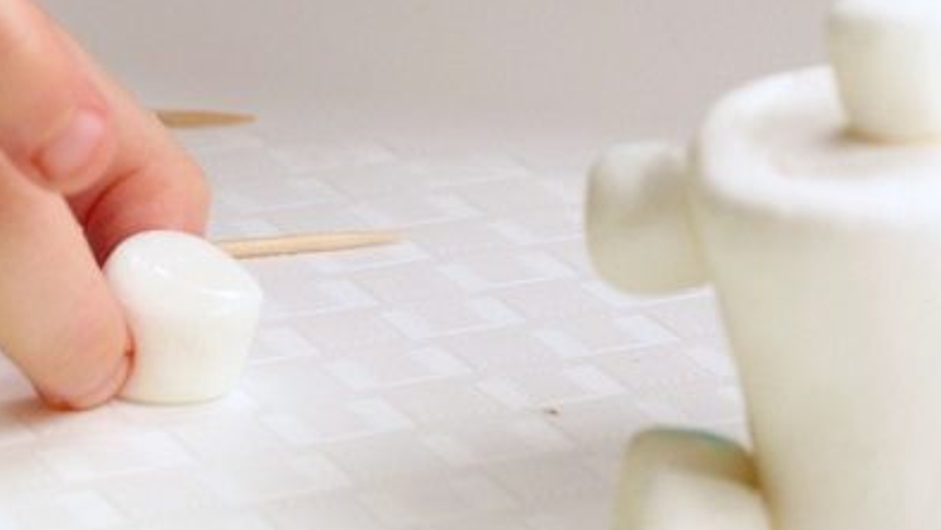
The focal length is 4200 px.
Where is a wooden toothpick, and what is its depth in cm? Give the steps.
Position in the image: (305, 243)
Opposite edges: (219, 245), (400, 238)
Size in the image = √((400 - 219)² + (245 - 238)²) = 181 px
True size ≈ 1.4 cm
Distance from the camera = focal length × true size / size in the image = 4200 × 1.4 / 181 = 32.5 cm
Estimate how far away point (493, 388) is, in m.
0.303
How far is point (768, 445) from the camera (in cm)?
26.5
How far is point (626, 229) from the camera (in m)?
0.270
